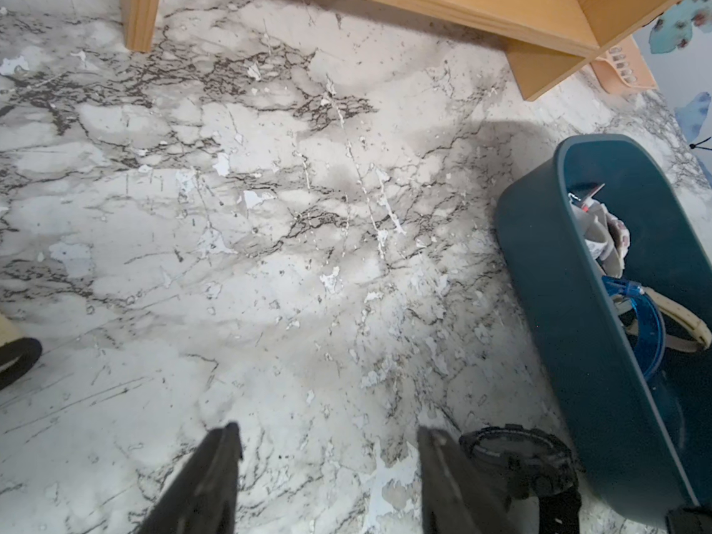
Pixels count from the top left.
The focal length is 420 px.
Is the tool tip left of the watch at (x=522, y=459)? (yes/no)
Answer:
Yes.
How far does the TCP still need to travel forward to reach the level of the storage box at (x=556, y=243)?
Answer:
16.2 cm.
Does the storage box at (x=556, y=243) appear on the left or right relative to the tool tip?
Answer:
Right.
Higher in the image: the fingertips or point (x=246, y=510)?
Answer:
The fingertips.
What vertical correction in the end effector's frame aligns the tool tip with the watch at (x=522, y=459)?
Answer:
Down: 10.3 cm.
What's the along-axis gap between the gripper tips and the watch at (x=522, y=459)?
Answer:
6.7 cm.
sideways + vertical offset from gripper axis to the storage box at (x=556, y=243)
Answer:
Right: 14.4 cm and down: 4.8 cm.
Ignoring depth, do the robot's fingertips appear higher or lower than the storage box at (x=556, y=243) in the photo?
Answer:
Lower.
